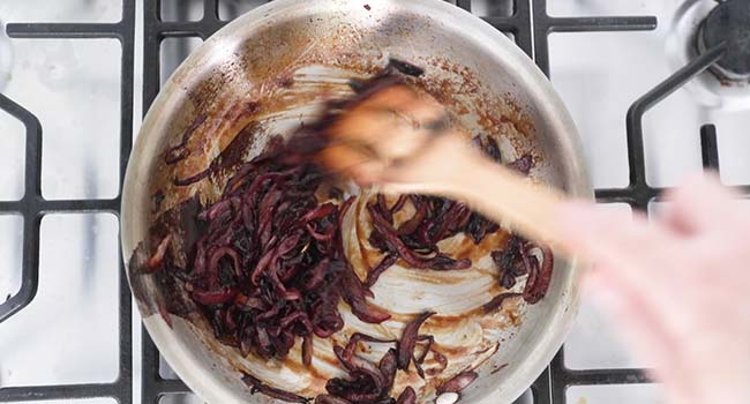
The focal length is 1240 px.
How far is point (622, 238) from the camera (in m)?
0.49
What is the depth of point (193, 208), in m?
0.72
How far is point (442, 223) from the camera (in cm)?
74.4
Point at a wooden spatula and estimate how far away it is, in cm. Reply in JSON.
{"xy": [433, 162], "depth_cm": 70.4}
